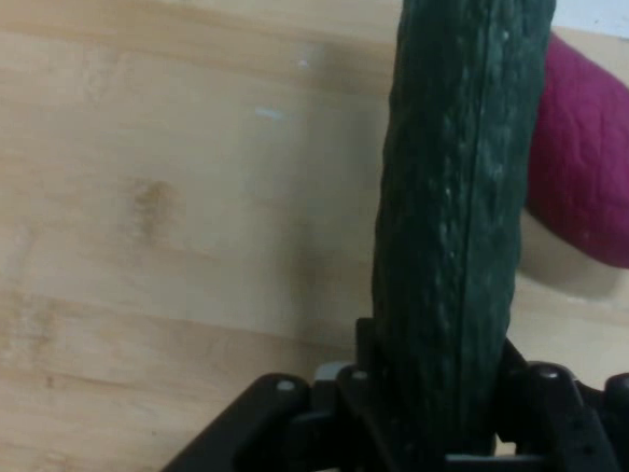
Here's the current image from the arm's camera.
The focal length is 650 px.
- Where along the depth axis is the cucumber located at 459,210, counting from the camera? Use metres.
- Its depth is about 0.132 m.
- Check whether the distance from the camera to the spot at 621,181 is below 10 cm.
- no
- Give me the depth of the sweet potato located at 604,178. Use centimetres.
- About 19.2 cm from the camera.
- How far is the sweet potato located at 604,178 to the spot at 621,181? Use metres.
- Around 0.005 m.
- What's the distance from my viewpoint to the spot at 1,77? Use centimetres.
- I'd say 23.7 cm.
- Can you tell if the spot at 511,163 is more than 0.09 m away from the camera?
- yes
